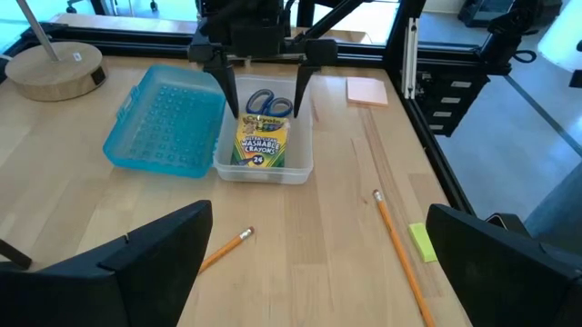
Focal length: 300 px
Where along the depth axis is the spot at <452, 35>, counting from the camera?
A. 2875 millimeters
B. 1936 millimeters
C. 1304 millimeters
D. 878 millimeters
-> A.
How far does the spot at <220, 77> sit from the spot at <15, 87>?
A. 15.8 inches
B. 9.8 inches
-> A.
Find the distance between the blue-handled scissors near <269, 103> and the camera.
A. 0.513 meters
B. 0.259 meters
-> A.
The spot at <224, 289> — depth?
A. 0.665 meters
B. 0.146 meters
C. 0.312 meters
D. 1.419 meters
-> C.
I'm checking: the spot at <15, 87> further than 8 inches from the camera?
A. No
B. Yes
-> B.
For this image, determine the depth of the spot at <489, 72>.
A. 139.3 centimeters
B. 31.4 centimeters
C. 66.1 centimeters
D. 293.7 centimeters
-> C.
